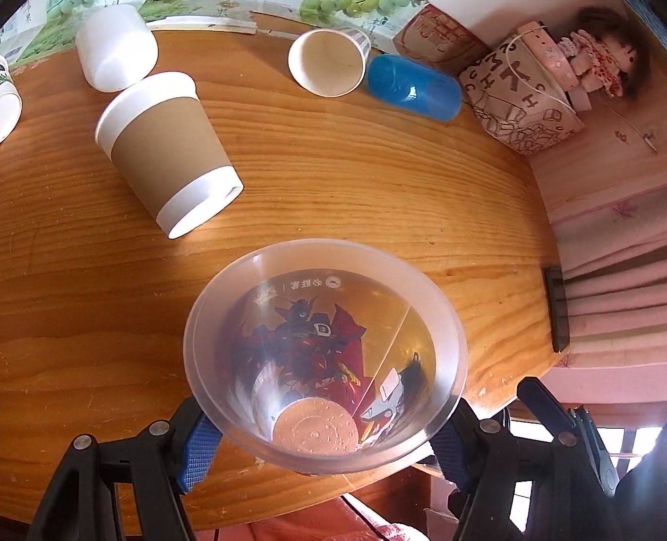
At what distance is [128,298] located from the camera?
14.5cm

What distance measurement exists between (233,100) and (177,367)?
0.699 ft

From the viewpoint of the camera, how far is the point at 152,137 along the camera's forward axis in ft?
0.380

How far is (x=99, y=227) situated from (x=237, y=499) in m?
0.204

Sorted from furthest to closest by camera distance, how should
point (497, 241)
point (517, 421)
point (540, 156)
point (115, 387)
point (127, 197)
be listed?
1. point (517, 421)
2. point (540, 156)
3. point (497, 241)
4. point (127, 197)
5. point (115, 387)

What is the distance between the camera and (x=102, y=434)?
11.5 centimetres

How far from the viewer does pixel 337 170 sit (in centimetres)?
23.7

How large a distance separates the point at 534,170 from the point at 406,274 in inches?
23.52

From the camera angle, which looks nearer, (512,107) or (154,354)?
(154,354)

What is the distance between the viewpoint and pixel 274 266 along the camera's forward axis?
108 millimetres

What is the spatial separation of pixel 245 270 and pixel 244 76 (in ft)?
0.727

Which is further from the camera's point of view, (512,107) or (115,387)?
(512,107)

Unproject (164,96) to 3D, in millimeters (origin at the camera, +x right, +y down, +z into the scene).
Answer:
(-87, -94, 114)

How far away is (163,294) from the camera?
0.156 m

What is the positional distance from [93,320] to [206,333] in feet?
0.373

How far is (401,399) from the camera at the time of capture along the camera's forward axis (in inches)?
3.87

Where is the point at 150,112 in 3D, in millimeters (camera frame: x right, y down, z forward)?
(-92, -84, 112)

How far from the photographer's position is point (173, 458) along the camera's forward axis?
58 mm

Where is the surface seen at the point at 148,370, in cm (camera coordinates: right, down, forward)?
(-11.1, 5.8, 14.1)

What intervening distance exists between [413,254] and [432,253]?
0.028m

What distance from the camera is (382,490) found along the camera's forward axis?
95.3 centimetres

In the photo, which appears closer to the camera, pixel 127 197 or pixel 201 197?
pixel 201 197

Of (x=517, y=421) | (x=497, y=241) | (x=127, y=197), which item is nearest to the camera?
(x=127, y=197)
